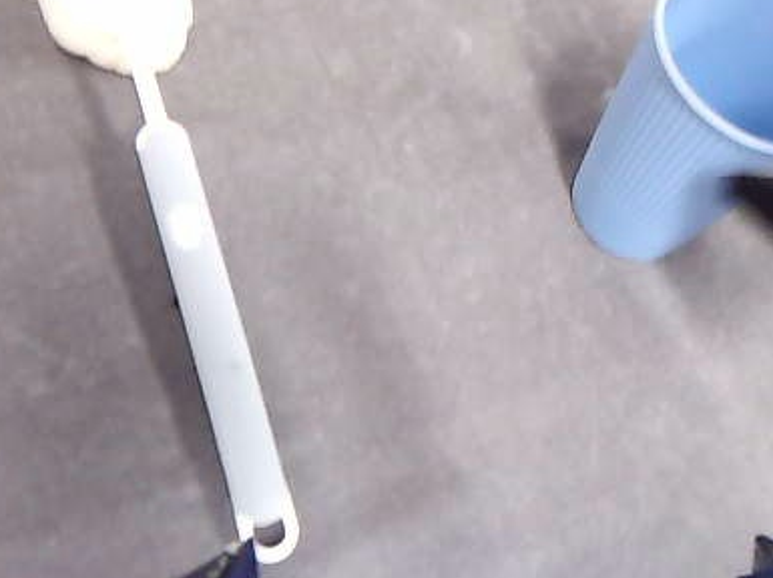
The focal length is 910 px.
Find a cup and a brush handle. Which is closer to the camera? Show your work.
Cup: at (739, 83), depth ≈ 37.7 cm
Brush handle: at (199, 275), depth ≈ 32.9 cm
Compare the depths: 32.9 < 37.7
Closer to the camera: brush handle
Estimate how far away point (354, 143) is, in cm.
39.2
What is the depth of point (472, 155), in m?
0.411
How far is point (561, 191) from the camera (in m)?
0.419
